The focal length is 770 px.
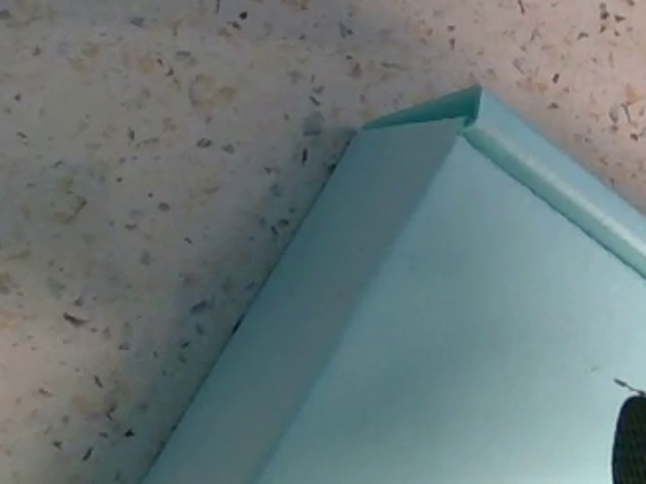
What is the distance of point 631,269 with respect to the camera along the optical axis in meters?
0.131

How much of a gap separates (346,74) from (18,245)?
0.071 meters

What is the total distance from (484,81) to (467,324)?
63 millimetres

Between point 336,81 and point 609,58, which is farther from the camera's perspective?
point 609,58

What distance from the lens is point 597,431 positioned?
0.136 m

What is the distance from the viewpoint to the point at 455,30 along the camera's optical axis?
0.532ft

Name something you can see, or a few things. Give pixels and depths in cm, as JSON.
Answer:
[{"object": "pale blue paper box", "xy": [506, 362], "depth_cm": 12.8}]

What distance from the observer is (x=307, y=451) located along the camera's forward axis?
0.387 ft

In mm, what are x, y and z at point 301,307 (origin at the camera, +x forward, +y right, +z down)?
(132, -4, 11)

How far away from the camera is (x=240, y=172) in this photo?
0.482 ft

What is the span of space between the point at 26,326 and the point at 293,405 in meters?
0.051

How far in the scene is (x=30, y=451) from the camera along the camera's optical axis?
13.6 cm

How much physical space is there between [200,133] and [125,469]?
0.207 feet

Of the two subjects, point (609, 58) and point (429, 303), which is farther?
point (609, 58)

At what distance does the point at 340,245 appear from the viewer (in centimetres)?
13.2

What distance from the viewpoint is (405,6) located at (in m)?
0.158

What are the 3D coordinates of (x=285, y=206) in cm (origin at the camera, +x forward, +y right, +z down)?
(15.0, -0.8, -0.7)

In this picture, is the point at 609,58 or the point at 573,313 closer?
the point at 573,313
